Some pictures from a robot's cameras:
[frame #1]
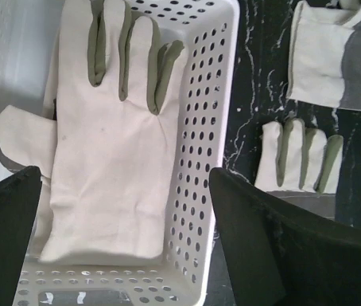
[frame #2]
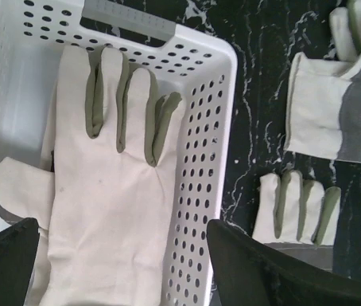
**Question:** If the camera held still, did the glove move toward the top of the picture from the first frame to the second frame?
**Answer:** no

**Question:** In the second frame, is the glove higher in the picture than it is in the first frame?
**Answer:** no

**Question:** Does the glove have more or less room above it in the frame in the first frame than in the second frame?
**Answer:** less

